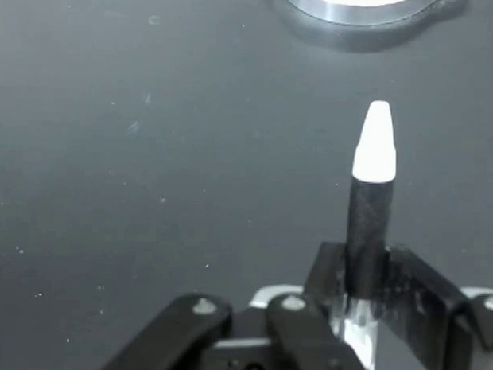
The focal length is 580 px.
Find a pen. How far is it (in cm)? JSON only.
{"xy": [369, 213], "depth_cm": 15.1}
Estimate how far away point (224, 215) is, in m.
0.365
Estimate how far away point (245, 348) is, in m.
0.111
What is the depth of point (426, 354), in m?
0.132
